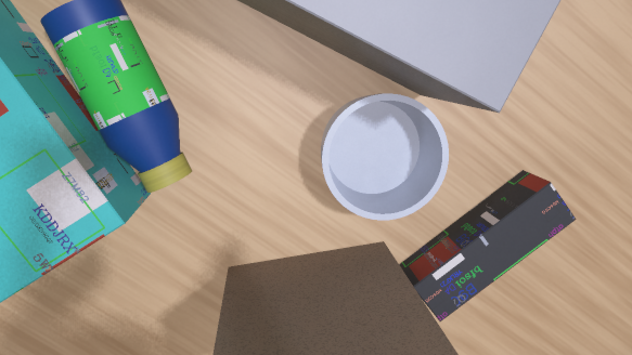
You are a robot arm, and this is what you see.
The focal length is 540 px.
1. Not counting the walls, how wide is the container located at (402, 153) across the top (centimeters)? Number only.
7
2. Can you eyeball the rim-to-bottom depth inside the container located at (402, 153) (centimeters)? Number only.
4
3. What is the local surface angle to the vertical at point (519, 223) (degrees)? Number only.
90
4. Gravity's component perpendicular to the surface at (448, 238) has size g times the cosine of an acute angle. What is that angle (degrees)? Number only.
90
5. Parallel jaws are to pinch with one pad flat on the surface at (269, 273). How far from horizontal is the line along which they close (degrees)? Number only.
0
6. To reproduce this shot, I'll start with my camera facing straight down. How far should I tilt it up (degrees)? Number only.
13
